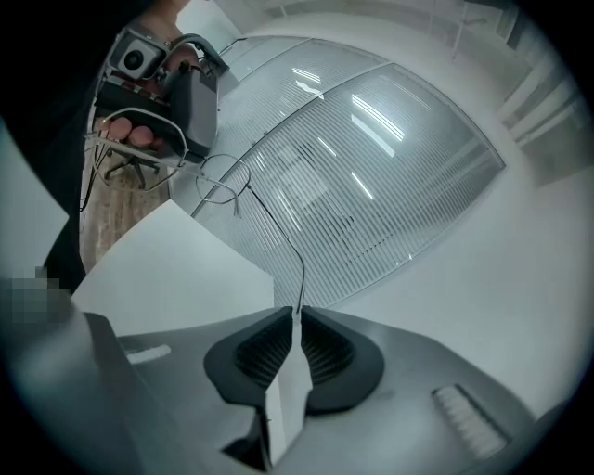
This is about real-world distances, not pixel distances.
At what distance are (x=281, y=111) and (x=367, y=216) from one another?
85.2cm

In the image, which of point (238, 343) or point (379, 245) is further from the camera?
point (379, 245)

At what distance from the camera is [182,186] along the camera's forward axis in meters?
1.08

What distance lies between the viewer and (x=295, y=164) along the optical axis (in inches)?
27.19

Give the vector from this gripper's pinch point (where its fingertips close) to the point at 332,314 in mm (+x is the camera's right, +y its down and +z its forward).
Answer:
(31, 0, -20)

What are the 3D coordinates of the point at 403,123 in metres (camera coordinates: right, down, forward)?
(0.539, -0.578, 0.497)

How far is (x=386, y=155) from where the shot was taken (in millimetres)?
537

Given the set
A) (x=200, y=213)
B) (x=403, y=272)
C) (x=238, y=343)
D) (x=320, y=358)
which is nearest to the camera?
(x=238, y=343)

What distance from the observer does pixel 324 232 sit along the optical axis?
24.72 inches

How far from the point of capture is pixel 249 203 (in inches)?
31.02

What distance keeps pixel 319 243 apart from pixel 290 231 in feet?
0.52

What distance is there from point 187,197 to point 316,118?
3.931 feet

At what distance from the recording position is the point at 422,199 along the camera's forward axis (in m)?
0.48

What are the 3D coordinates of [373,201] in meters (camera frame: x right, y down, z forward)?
(0.331, -0.153, 0.559)

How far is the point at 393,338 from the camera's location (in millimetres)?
52

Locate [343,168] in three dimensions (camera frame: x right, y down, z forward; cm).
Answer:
(21.8, -32.4, 60.7)

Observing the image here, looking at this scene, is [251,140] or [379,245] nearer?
[379,245]

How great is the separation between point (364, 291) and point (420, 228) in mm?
365

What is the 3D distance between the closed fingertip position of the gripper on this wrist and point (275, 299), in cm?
65.9

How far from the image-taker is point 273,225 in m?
0.73

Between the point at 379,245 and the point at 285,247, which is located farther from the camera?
the point at 285,247

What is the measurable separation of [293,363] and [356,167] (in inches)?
35.23

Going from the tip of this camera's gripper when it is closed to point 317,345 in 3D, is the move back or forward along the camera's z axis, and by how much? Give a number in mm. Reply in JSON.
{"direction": "back", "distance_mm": 27}

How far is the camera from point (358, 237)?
1.890ft

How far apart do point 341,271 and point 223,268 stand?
19.03 inches

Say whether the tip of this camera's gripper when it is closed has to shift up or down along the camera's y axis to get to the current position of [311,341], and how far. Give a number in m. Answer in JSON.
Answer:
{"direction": "down", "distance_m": 0.021}

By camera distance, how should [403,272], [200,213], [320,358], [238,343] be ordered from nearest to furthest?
1. [238,343]
2. [320,358]
3. [403,272]
4. [200,213]
